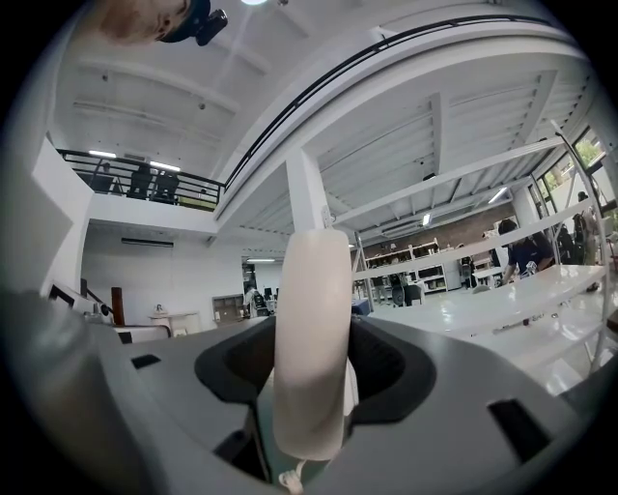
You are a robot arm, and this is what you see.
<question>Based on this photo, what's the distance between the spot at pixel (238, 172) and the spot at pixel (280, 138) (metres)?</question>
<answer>1.99</answer>
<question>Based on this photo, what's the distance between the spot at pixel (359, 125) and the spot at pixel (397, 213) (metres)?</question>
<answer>0.84</answer>
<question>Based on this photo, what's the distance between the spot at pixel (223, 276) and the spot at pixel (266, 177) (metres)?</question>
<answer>3.43</answer>
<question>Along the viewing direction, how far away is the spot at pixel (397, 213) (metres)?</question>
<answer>1.10</answer>
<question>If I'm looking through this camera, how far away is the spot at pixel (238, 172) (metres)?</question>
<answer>2.81</answer>
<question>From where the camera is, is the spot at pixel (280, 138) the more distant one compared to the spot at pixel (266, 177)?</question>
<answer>No.</answer>
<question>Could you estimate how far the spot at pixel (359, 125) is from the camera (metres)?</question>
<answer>1.03</answer>
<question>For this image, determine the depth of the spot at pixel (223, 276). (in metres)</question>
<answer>3.79</answer>
